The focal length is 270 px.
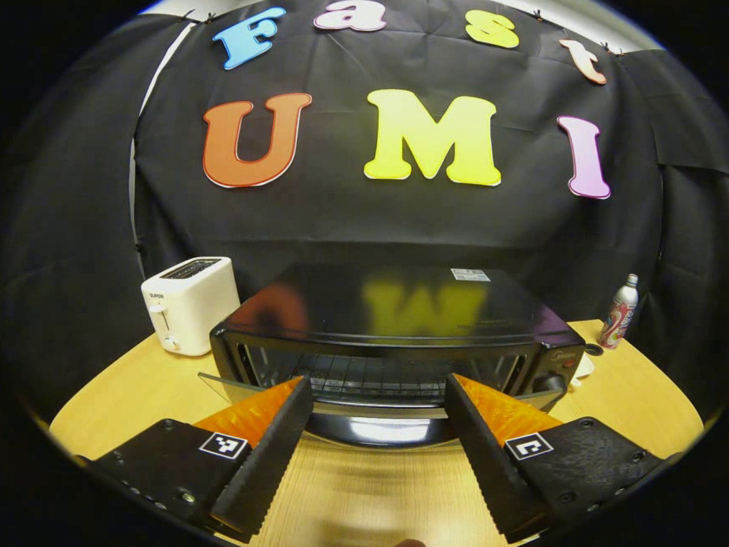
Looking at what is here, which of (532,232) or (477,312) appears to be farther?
(532,232)

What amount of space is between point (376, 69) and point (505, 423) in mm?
788

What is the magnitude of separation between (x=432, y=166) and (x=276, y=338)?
1.733ft

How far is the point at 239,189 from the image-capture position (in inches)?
22.59

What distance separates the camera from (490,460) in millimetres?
62

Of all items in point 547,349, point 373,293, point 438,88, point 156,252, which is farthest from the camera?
point 156,252

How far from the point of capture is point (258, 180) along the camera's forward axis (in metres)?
0.57

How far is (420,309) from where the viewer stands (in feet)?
0.75

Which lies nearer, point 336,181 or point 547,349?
point 547,349

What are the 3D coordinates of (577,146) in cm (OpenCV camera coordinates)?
(56.7, -39.1, 46.2)

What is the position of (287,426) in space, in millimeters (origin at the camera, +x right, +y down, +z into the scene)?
(-36, 78, 98)

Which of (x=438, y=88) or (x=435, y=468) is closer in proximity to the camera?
(x=435, y=468)

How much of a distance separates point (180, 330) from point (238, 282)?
289mm

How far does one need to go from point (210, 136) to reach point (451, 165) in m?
0.63

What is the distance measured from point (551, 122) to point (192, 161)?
0.98 metres

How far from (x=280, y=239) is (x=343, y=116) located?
365 millimetres

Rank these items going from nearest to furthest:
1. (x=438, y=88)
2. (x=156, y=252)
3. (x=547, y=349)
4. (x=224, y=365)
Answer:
(x=547, y=349) → (x=224, y=365) → (x=438, y=88) → (x=156, y=252)

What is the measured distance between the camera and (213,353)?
19.3 centimetres

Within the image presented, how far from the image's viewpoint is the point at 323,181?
56.3 cm

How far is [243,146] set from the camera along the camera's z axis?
1.802 ft

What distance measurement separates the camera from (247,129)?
53.8 cm

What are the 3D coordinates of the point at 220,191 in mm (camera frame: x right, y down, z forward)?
(-371, -234, 576)

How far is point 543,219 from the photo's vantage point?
0.54 meters
